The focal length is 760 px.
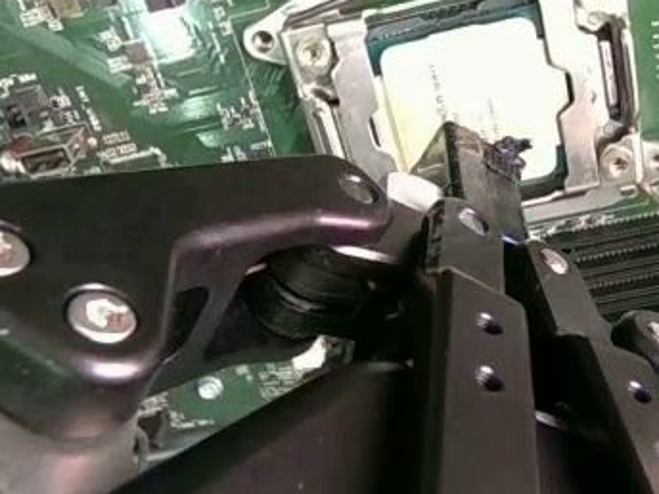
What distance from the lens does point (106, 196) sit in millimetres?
89

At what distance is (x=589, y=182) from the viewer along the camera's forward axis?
0.631 ft

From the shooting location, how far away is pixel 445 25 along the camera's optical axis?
18.0 centimetres

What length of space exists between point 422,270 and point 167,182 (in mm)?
38

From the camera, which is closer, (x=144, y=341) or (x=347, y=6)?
(x=144, y=341)

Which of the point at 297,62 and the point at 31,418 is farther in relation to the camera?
the point at 297,62

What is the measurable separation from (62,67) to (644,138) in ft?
0.504

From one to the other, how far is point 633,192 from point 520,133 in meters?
0.038

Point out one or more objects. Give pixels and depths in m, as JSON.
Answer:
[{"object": "cpu cover", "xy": [349, 94], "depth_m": 0.189}]

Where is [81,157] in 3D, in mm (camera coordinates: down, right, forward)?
(-24, -66, 211)

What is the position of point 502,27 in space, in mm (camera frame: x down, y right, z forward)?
(-52, 41, 175)

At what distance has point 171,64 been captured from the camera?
198mm

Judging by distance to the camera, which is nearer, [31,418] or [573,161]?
[31,418]

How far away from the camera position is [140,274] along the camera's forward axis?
0.266ft

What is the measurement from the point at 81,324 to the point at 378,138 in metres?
0.131

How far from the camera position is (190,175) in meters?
0.099

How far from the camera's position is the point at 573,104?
18.3cm

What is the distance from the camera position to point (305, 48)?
186mm
